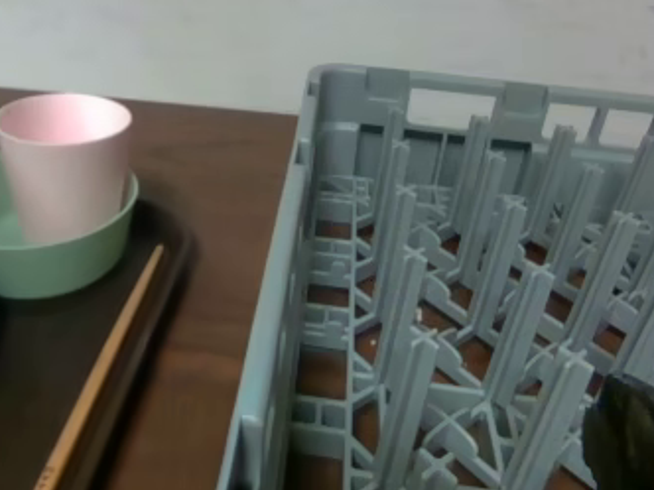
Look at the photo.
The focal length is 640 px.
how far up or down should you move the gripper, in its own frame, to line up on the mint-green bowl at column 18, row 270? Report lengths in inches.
down by 4.0 inches
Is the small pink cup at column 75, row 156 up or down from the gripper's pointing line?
down
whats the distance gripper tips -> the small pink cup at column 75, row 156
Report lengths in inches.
10.5 inches
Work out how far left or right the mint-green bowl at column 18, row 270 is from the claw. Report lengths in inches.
left by 5.1 inches
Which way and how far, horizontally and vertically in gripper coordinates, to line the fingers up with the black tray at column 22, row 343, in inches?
left by 5.0 inches; down by 5.3 inches
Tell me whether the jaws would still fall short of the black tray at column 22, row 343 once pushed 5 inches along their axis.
yes
